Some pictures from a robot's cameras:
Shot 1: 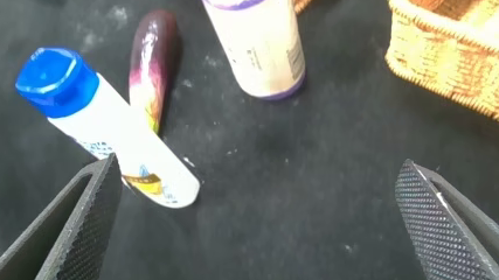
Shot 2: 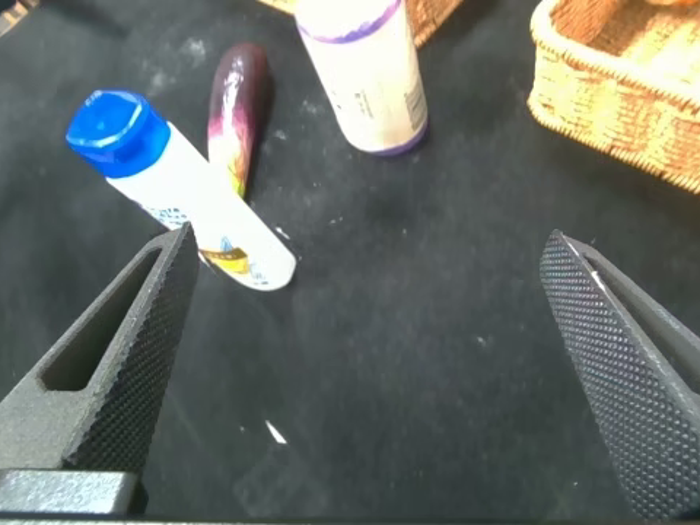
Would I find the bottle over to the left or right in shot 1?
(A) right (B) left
B
